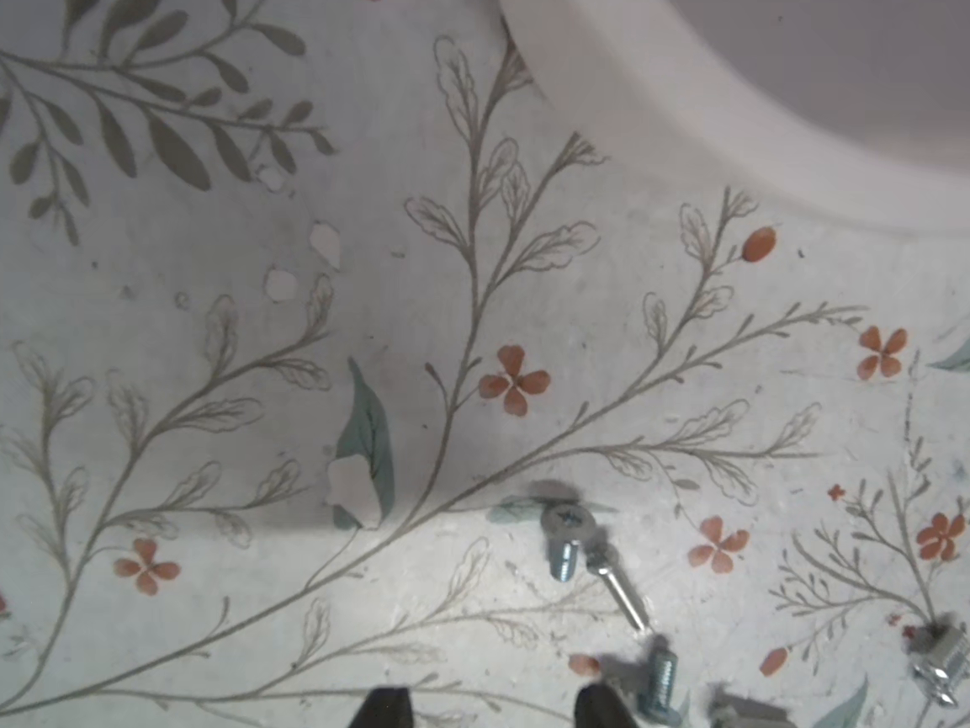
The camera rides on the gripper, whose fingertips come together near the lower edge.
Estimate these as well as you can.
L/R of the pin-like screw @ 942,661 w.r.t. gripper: right
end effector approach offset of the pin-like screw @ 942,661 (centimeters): 3.9
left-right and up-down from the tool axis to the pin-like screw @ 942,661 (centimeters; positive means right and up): (11.2, -3.5)
